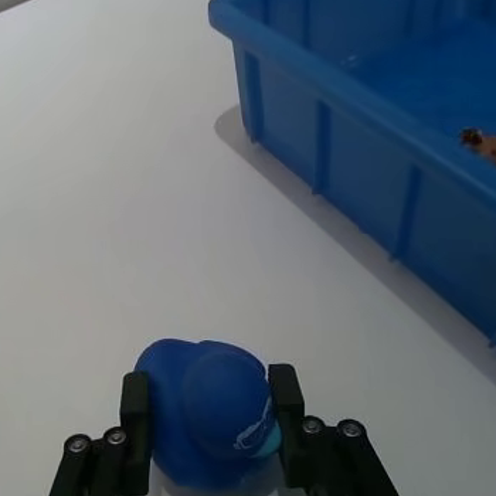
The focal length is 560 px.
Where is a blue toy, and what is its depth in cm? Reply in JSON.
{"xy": [216, 431], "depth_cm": 12.9}
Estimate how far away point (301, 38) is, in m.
0.25
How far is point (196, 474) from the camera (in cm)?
15.2
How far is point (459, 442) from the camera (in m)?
0.17
